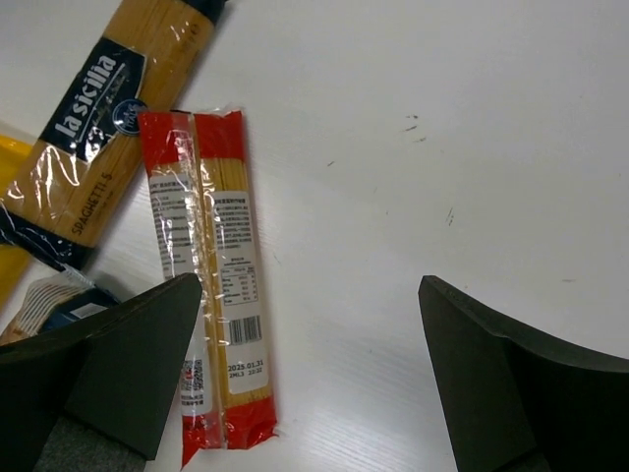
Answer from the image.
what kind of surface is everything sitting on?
a plain white surface with a few dark scuffs

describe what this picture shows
Two black gripper fingers reach over a white surface with packs of dry spaghetti and other packaged items grouped on the left.

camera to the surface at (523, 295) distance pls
34.3 cm.

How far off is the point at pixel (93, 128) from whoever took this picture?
31.9 cm.

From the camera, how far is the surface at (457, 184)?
35.0 cm.

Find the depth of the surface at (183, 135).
31.5 cm.

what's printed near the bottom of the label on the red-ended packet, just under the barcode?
a black date stamp, 2025.01.31

